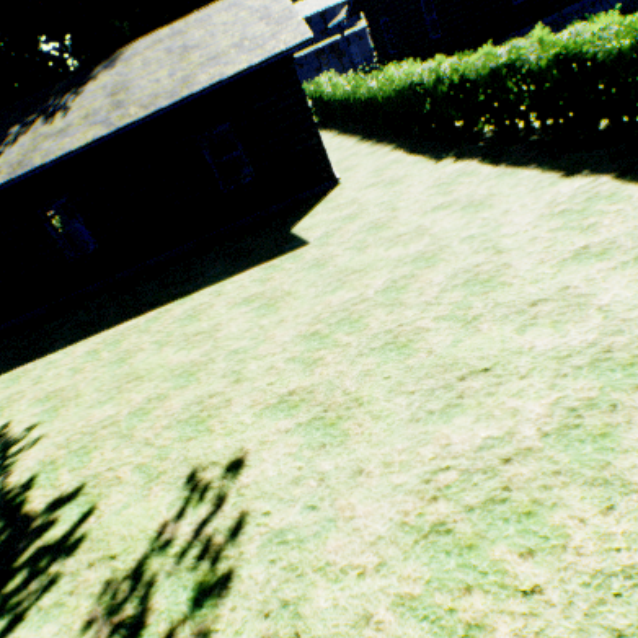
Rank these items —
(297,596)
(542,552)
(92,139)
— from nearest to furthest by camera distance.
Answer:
1. (542,552)
2. (297,596)
3. (92,139)

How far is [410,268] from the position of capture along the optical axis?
316 inches

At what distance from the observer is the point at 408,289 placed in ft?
24.3

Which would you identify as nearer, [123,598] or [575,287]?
[123,598]

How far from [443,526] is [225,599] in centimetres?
175

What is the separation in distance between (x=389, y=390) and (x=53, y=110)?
606 inches

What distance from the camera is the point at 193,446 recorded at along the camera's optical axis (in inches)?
236

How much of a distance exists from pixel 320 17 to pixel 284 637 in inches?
2921

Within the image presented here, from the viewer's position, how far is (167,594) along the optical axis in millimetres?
4131

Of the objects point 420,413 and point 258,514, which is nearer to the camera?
point 258,514

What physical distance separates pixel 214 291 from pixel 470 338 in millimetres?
6632

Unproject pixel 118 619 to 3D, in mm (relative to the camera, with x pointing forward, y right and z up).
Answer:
(4102, -1639, -2464)

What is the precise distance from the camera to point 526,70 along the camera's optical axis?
10.6 m

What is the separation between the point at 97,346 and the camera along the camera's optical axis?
10.9 meters

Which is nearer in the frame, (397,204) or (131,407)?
(131,407)

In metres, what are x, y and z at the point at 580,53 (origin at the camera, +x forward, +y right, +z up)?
(9.04, 4.36, 4.39)

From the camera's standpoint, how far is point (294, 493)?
4.61 m

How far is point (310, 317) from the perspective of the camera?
25.9 ft

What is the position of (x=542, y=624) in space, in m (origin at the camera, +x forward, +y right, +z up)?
(2.85, 1.27, -1.74)

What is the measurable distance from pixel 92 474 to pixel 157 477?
1199mm

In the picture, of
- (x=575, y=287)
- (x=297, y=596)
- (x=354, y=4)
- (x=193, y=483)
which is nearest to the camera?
(x=297, y=596)

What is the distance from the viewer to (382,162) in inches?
615

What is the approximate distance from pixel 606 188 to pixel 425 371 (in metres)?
4.53
